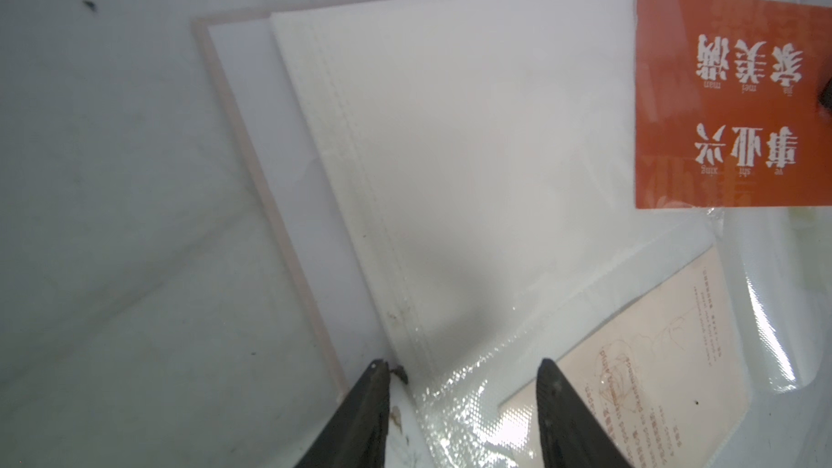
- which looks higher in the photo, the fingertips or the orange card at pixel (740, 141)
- The orange card at pixel (740, 141).
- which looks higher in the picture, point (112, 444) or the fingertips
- The fingertips.
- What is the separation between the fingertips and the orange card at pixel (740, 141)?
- 174 millimeters.
